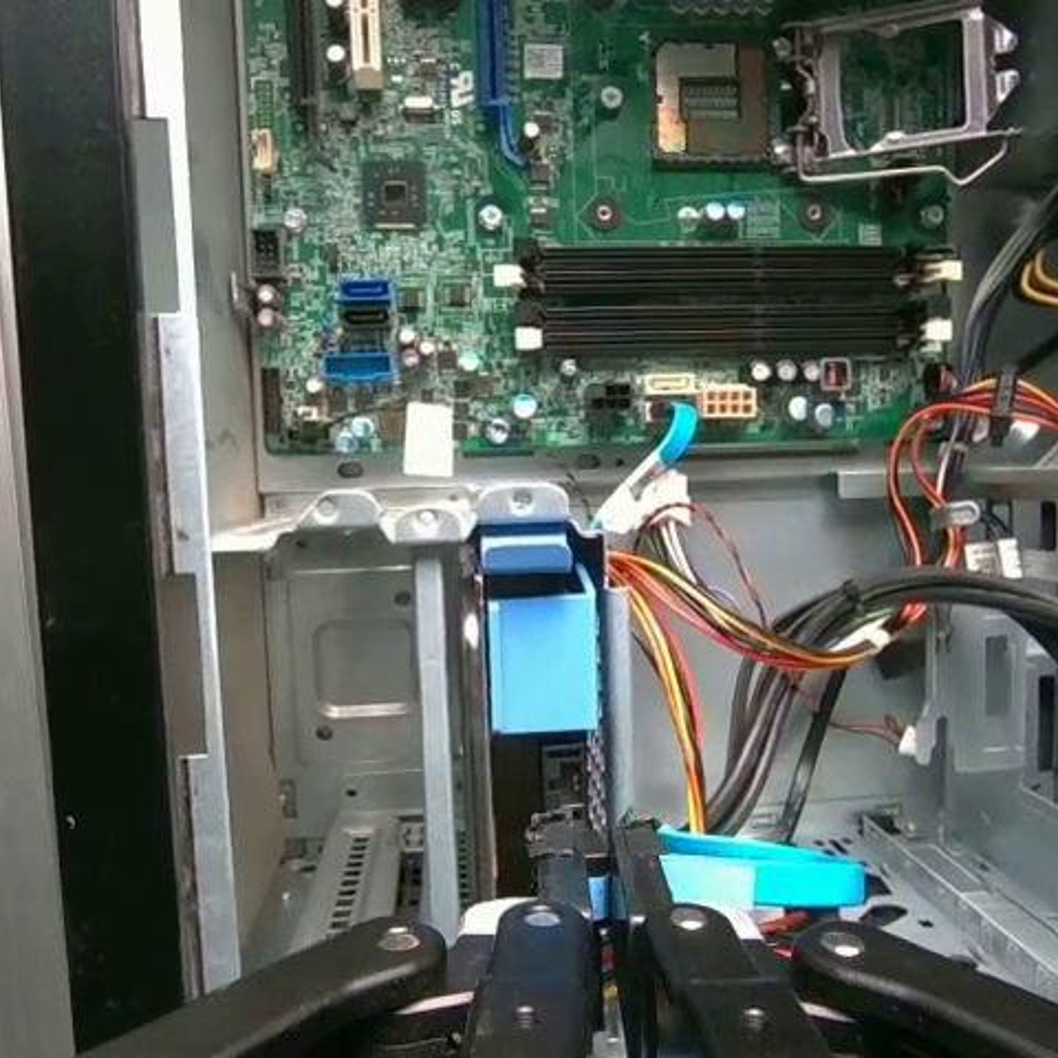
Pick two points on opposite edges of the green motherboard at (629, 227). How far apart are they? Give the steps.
Physical span: about 24.2 cm
Edge pixels: (252, 227), (944, 227)
Span in pixels = 944 - 252 = 692 px
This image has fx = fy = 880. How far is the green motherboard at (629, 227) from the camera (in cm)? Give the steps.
Depth = focal length * physical span / span in pixels = 880 * 24.2 / 692 = 30.8 cm
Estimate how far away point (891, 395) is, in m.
0.315
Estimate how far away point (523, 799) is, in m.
0.173
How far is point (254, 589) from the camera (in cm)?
30.2
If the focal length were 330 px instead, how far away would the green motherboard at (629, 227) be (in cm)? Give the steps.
Depth = focal length * physical span / span in pixels = 330 * 24.2 / 692 = 11.5 cm
